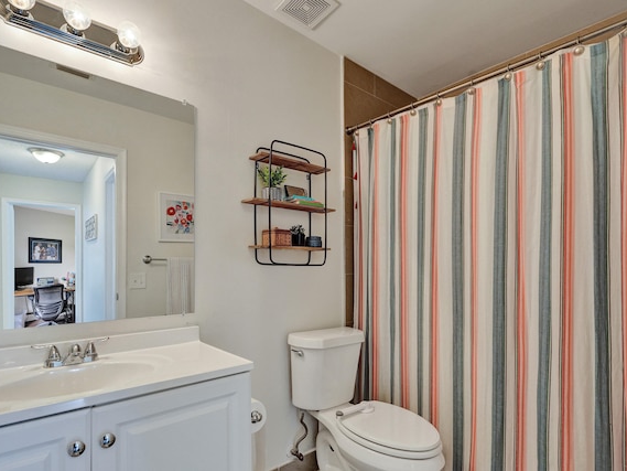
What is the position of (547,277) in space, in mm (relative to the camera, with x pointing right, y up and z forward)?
(882, -158, 1401)

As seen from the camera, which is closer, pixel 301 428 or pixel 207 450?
pixel 207 450

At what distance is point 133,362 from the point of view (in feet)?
3.94

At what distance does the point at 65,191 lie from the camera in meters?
1.27

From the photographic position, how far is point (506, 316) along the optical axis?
1.52m

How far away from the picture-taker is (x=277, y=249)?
1780 mm

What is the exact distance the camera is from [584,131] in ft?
4.39

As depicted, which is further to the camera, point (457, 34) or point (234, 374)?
point (457, 34)

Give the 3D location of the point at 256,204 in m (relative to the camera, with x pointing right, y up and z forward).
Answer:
(-0.27, 0.15, 1.72)

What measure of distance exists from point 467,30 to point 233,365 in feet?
6.62

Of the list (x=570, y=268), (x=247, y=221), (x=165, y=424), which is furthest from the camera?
(x=247, y=221)

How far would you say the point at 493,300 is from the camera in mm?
1554

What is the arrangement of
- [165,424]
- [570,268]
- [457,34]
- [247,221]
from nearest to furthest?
[165,424] → [570,268] → [247,221] → [457,34]

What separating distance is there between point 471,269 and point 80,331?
1.57 metres

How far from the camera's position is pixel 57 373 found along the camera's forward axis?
1.09 m

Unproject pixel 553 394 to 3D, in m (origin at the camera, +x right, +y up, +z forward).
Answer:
(0.89, -0.59, 1.37)

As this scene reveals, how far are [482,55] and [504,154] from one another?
1.01m

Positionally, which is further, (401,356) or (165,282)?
(401,356)

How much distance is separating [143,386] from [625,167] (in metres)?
1.63

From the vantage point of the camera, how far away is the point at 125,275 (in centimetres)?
137

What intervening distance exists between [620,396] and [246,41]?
2.04 m

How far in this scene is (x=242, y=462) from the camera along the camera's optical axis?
1.09m

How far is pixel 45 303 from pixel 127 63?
918mm
